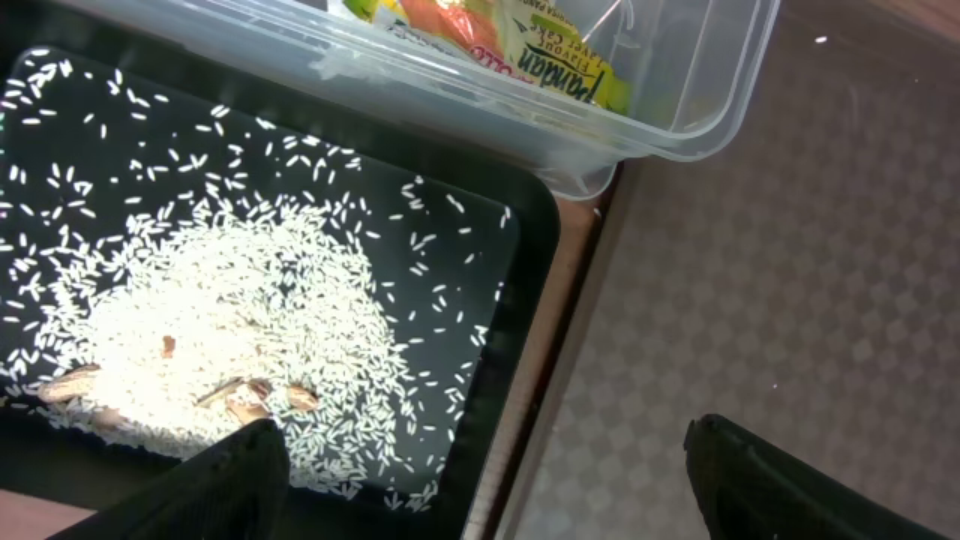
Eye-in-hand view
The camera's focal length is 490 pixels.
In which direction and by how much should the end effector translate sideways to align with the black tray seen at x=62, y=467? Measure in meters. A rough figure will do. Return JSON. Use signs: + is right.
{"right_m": -0.19}
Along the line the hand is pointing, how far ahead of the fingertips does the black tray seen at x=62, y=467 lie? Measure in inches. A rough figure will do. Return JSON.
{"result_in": 3}
